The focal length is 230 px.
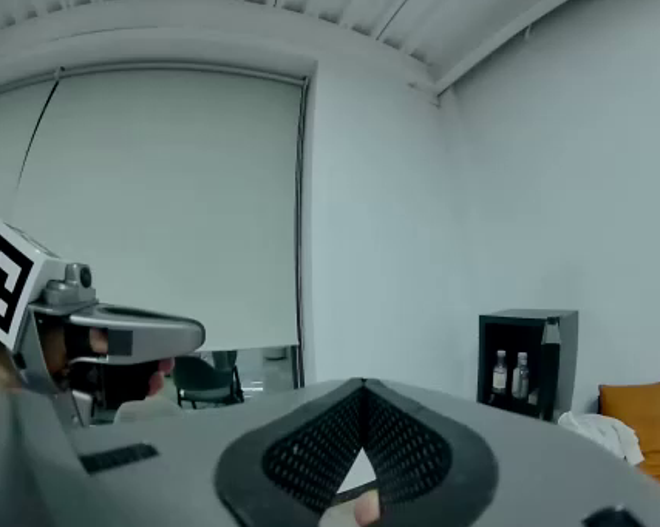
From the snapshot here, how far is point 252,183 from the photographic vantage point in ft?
3.976

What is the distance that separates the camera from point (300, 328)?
121.2 centimetres

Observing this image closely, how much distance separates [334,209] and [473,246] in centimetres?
91.9

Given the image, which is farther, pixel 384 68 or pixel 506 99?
pixel 384 68

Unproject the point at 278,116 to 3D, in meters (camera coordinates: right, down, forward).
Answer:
(-0.331, -0.890, 1.299)

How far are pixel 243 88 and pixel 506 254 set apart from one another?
189.5 cm

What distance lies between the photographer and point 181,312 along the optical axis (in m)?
1.030

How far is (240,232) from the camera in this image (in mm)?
1166

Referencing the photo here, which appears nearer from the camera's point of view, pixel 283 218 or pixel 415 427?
pixel 415 427

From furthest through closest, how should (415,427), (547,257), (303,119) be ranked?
(303,119) → (547,257) → (415,427)

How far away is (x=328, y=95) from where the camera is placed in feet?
3.948

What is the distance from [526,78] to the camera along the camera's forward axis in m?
0.894

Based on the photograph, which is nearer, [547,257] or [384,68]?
[547,257]

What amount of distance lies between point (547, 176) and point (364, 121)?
1.101 metres

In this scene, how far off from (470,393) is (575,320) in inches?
32.00

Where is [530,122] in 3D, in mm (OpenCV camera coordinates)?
(1132, -841, 931)

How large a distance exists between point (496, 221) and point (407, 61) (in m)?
1.378

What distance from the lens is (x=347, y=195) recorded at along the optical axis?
3.858 feet

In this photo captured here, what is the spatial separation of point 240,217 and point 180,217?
0.300 meters

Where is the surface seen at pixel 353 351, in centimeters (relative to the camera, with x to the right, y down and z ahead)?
(10.7, 43.5, 110.2)

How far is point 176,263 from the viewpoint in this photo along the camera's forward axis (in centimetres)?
104.8

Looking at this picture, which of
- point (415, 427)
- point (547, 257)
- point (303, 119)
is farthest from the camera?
point (303, 119)

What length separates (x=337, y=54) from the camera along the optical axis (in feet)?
4.139
